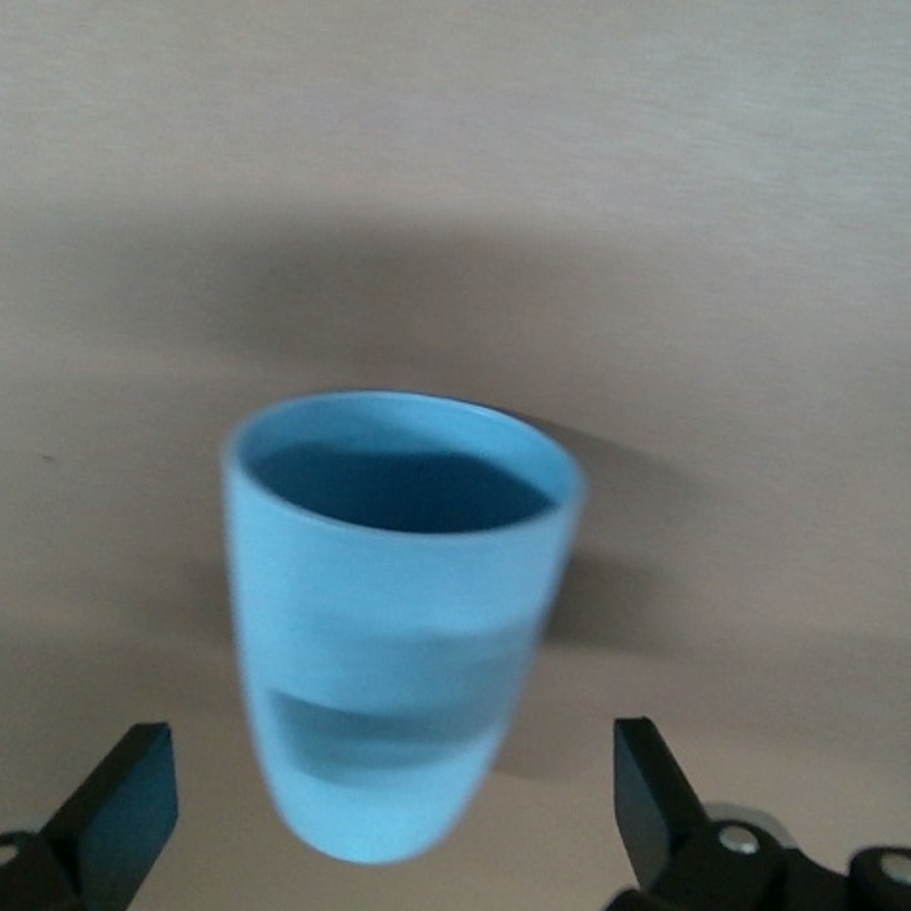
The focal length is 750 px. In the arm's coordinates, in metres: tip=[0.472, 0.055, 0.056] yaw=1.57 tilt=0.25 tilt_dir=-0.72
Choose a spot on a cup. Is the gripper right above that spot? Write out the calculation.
Cup: at (426, 666)
Going straight down, the gripper lands at: (398, 732)
Error right in the image: about 0.007 m
Error up in the image: about 0.018 m
Image right, in the arm's axes = (cos(yaw), sin(yaw)) = (cos(1.57), sin(1.57)) = (0.001, 1.000)
Image up, in the arm's axes = (-sin(yaw), cos(yaw)) = (-1.000, 0.001)
Move = error right * image right + error up * image up = 0.007 * (0.001, 1.000) + 0.018 * (-1.000, 0.001) = (-0.018, 0.007) m
Goal = tip + move = (0.472, 0.055) + (-0.018, 0.007) = (0.454, 0.062) m
Distance to move = sqrt((-0.018)^2 + 0.007^2) = 0.019 m
Lined up (within 0.02 m)? 0.019 < 0.02, so yes
